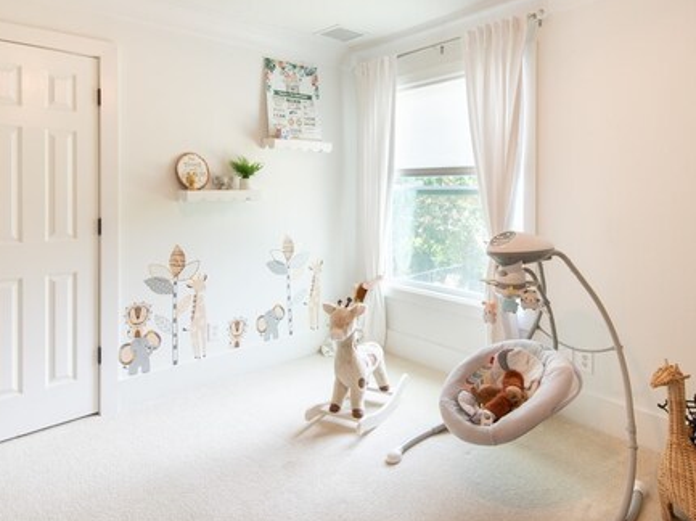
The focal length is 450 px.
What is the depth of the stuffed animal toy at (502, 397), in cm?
204.1
